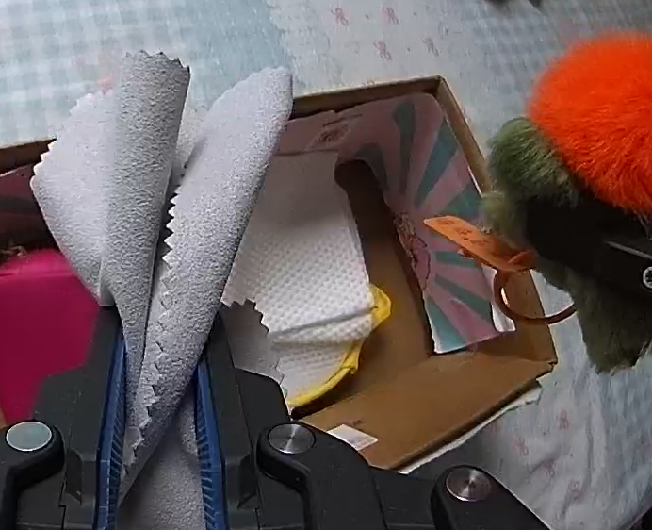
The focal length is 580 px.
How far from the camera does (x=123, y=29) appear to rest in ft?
1.089

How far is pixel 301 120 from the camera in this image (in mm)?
271

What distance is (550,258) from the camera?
0.459 ft

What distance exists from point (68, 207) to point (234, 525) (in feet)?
0.249

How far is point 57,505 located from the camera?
67 millimetres

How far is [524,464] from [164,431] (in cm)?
35.0

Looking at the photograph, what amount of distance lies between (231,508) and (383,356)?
0.942 ft

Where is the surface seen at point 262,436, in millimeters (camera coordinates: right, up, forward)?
(-8, -25, 84)

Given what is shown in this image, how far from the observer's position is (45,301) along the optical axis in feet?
0.716

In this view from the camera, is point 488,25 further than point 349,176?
Yes

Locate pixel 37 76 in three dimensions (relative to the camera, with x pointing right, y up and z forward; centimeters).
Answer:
(-17.0, 11.2, 30.3)

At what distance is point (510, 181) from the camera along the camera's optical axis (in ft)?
0.453

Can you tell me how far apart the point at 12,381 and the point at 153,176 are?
0.556 ft

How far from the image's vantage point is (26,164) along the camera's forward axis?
0.682 feet

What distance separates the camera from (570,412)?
41.2 centimetres

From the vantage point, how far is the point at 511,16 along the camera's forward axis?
488mm

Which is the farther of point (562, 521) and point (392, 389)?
point (562, 521)

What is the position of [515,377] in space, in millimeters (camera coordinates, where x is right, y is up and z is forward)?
(99, -58, 282)

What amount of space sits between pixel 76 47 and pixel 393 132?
202mm

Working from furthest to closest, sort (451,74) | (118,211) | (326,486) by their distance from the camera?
(451,74), (118,211), (326,486)

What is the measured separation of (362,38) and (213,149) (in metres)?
0.326

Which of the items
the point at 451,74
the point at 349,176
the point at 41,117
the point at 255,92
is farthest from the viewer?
the point at 451,74

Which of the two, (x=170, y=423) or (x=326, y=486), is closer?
(x=326, y=486)
